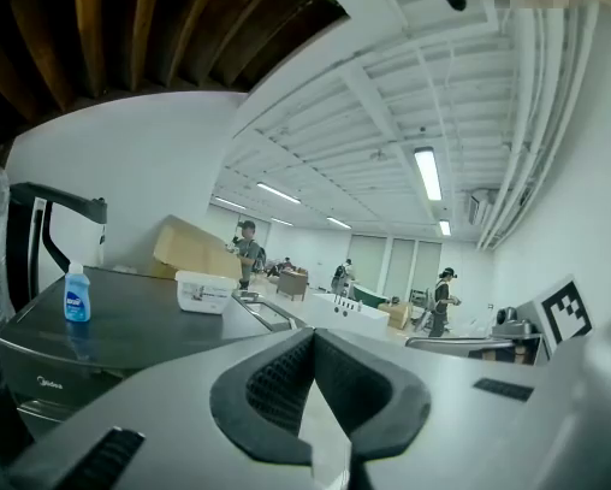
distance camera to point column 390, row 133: 1.5 metres
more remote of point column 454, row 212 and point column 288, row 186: Point column 288, row 186
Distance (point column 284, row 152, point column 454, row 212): 3.3 metres
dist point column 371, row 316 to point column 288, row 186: 3.4 metres
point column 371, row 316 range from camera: 2.9 metres
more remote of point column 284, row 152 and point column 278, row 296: Point column 278, row 296
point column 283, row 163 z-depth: 3.0 metres
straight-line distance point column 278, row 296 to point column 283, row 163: 3.4 metres
